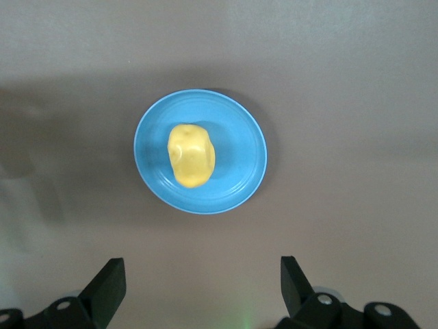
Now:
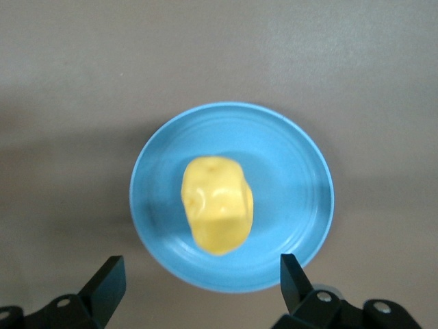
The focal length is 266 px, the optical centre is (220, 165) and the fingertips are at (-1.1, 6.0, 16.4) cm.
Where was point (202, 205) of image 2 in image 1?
[179, 156]
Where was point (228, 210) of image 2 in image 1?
[196, 161]
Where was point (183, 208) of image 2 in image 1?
[168, 156]
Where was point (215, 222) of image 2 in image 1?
[187, 167]
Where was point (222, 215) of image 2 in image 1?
[191, 163]
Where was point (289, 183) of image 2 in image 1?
[241, 145]
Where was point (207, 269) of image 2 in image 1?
[183, 198]
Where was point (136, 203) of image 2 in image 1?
[138, 152]
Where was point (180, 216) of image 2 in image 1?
[167, 162]
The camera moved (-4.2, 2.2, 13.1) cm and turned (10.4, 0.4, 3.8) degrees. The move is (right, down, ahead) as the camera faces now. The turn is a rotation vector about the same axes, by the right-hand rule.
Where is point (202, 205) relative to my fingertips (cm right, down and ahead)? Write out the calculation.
Same point in image 1: (179, 156)
Lens distortion: small
Corrected for the turn = (179, 156) rotated by (-10.4, -0.4, -3.8) degrees = (178, 207)
Disparity in x = 178 - 202 = -24 px
Pixels from centre = 178 - 220 = -42 px
Depth = (focal length * move right - pixels from centre * move ahead) / disparity = (266 * (-4.2) - (-42) * 13.1) / (-24) = (-1117.2 - (-550.2)) / (-24) = -567 / (-24) = 23.6 cm
Right of the camera = (x - centre x) * depth / focal length = (202 - 220) * 23.6 / 266 = -1.6 cm
Down from the camera = (y - centre y) * depth / focal length = (205 - 165) * 23.6 / 266 = 3.5 cm
From the fingertips = (right, down, depth) - fingertips = (-1.6, 3.5, 23.6) - (-1.1, 6.0, 16.4) = (-0.5, -2.5, 7.2) cm
If I closed now, would that point be between the fingertips? no
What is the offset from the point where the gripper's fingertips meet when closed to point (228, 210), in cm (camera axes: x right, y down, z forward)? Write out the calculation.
Same point in image 1: (196, 161)
Lens distortion: small
Corrected for the turn = (196, 161) rotated by (-10.4, -0.4, -3.8) degrees = (195, 211)
Disparity in x = 195 - 228 = -33 px
Pixels from centre = 195 - 220 = -25 px
Depth = (focal length * move right - pixels from centre * move ahead) / disparity = (266 * (-4.2) - (-25) * 13.1) / (-33) = (-1117.2 - (-327.5)) / (-33) = -789.7 / (-33) = 23.9 cm
Right of the camera = (x - centre x) * depth / focal length = (228 - 220) * 23.9 / 266 = 0.7 cm
Down from the camera = (y - centre y) * depth / focal length = (210 - 165) * 23.9 / 266 = 4.0 cm
From the fingertips = (right, down, depth) - fingertips = (0.7, 4.0, 23.9) - (-1.1, 6.0, 16.4) = (1.8, -2.0, 7.5) cm
If I closed now, would that point be between the fingertips? no
